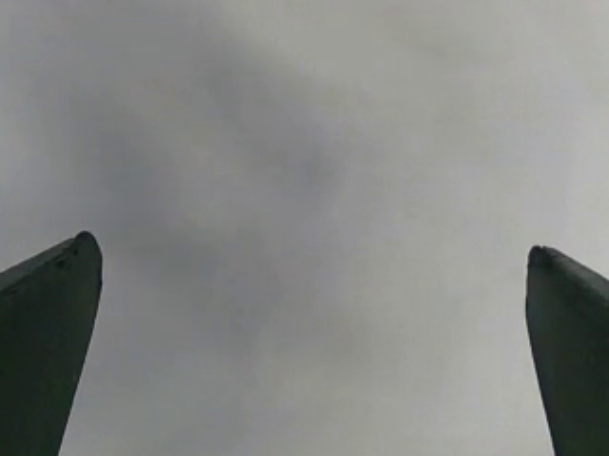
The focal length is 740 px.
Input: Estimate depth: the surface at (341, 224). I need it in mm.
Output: 265 mm.
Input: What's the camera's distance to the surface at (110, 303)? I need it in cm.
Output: 24.2 cm.
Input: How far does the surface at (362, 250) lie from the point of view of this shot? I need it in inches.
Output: 10.7 in.
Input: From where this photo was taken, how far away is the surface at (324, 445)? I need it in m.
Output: 0.294 m.
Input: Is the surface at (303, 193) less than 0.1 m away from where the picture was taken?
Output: Nope.
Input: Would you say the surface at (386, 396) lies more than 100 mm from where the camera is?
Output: Yep.
